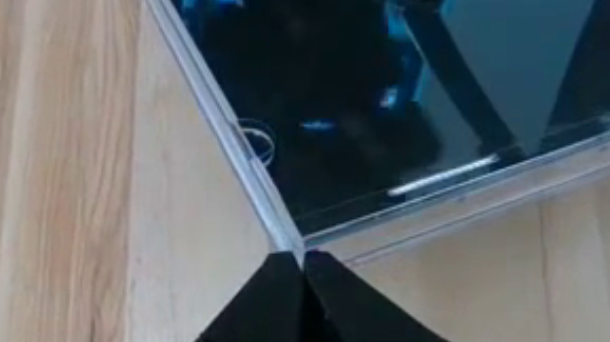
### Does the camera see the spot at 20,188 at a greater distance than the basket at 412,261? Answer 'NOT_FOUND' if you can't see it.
NOT_FOUND

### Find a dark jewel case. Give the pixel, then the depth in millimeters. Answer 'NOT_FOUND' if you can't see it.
469,3, 178 millimetres

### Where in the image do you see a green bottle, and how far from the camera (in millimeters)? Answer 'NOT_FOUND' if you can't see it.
NOT_FOUND

